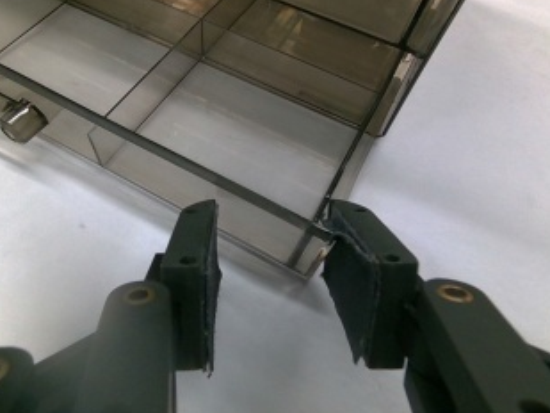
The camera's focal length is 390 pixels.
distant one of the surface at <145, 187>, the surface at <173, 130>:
The surface at <173, 130>.
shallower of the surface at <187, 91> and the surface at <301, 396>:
The surface at <301, 396>.
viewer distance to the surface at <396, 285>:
3 in.
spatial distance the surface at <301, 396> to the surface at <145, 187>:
3 in.
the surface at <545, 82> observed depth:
8 in.
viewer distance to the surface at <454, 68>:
7 in.
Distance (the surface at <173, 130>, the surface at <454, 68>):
5 in.
